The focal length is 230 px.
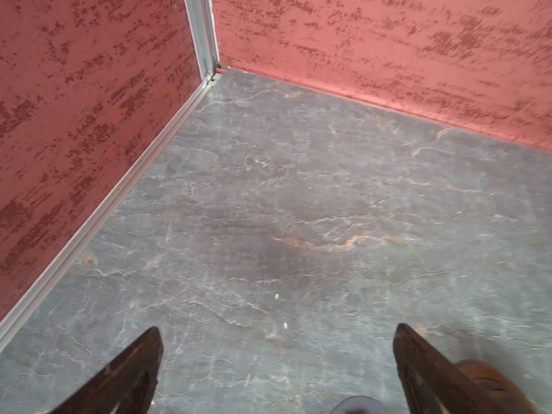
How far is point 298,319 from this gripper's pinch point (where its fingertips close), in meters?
0.172

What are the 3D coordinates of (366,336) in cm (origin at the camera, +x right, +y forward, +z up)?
(9.6, 24.7, -12.8)

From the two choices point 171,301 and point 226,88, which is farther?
point 226,88

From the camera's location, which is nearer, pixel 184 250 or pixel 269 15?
pixel 184 250

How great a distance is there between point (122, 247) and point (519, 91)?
2.050 feet

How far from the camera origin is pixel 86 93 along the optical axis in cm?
29.8

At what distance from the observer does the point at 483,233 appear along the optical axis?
0.314 metres

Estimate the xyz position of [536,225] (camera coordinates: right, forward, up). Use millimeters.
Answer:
(366, 324, -24)

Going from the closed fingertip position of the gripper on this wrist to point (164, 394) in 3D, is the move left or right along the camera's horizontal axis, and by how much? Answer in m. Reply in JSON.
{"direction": "left", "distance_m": 0.103}

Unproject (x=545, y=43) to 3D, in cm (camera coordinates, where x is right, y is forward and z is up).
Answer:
(37.4, 31.9, 21.2)

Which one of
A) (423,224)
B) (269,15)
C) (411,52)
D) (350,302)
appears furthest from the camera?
(269,15)

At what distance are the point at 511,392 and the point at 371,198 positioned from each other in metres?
0.227

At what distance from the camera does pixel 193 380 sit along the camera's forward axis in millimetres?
223

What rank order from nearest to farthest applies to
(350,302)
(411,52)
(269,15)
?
(350,302), (411,52), (269,15)

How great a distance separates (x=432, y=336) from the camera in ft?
0.819

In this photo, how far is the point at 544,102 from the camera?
37.1 centimetres

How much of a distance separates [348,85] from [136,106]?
38.6 centimetres

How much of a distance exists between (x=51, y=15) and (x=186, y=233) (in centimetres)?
25.5

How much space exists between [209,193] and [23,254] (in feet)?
0.751

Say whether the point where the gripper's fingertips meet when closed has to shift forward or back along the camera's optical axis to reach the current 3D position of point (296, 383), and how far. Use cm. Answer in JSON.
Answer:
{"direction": "forward", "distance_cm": 13.0}

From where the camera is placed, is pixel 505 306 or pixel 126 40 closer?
pixel 505 306

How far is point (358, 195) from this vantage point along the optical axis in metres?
0.337

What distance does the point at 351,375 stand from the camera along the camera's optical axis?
0.230m

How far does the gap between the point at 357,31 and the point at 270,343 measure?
17.76 inches

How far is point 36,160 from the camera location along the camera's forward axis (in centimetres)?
26.8

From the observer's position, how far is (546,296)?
275mm

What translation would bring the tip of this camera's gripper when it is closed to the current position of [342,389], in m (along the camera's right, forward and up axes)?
(0.063, 0.130, -0.113)
